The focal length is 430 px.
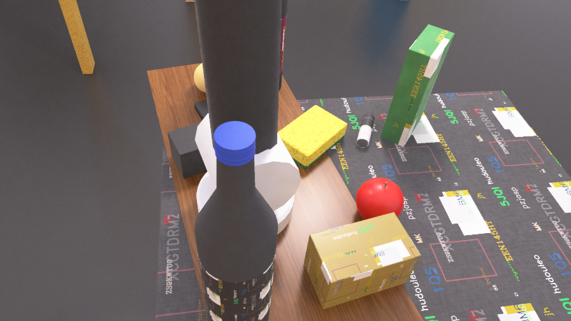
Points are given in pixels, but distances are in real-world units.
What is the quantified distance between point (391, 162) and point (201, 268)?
0.420 metres

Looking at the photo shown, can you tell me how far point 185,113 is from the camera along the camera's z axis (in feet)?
2.525

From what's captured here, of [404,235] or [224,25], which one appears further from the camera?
[404,235]

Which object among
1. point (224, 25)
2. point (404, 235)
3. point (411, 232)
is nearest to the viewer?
point (224, 25)

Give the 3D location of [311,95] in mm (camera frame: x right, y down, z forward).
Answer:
(119, -301, 1993)

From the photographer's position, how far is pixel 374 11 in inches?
101.60

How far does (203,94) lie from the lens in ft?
2.655

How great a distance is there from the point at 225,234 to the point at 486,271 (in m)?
0.416

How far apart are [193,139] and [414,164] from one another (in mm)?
366

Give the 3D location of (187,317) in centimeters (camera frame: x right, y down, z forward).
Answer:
(-11.9, 19.1, 52.5)

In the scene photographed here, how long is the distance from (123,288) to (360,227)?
39.30 inches

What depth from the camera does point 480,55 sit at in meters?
2.327

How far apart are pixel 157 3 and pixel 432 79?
2.162 m

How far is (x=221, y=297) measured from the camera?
0.424 meters

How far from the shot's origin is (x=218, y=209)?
1.160 ft

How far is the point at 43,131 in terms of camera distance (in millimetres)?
1716

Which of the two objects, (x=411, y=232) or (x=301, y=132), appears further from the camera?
(x=301, y=132)

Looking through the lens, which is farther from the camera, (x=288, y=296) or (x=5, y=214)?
(x=5, y=214)

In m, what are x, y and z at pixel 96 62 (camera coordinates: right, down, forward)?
(-0.893, -0.462, 2.044)

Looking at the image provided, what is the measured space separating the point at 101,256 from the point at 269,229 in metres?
1.163

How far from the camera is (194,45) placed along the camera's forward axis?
7.216 feet

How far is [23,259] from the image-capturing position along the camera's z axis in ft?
4.392

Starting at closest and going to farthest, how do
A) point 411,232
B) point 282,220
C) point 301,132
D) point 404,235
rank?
point 404,235 → point 282,220 → point 411,232 → point 301,132
